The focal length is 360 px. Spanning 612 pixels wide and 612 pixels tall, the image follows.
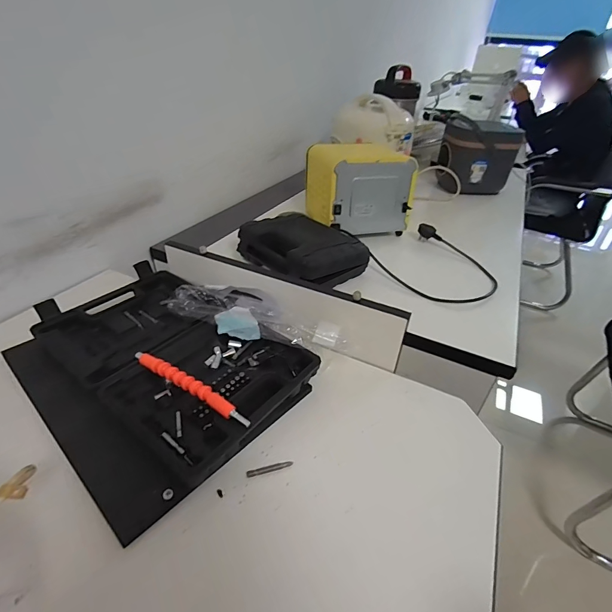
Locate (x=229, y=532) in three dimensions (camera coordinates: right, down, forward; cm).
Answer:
(-7.1, 20.9, 33.5)

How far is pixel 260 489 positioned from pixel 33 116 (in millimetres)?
621

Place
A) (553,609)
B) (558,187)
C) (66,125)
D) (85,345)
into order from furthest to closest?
(558,187), (553,609), (66,125), (85,345)

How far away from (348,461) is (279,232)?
0.39m

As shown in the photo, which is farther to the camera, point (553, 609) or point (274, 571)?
point (553, 609)

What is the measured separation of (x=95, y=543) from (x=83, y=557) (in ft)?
0.04

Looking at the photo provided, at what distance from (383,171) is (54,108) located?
57.0 cm

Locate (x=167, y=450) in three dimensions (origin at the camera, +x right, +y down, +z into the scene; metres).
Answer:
(-0.136, 0.142, 0.356)

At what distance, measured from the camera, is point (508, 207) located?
1187mm

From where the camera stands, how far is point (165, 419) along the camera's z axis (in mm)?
386

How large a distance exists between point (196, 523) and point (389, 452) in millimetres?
207

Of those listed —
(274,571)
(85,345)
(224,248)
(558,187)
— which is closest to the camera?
(274,571)

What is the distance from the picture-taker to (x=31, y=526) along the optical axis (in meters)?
0.30

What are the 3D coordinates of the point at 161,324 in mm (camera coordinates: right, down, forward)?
(-210, 27, 526)

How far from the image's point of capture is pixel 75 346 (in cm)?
45.5

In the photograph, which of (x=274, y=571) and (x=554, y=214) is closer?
(x=274, y=571)

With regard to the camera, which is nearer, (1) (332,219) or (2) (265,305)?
(2) (265,305)

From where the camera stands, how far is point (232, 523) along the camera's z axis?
13.35 inches

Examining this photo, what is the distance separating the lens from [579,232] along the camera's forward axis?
166.3 centimetres

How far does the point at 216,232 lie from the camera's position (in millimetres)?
851

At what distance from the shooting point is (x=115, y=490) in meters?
0.34

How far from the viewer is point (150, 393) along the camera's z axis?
41.4 cm

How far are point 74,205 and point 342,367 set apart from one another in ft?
1.72
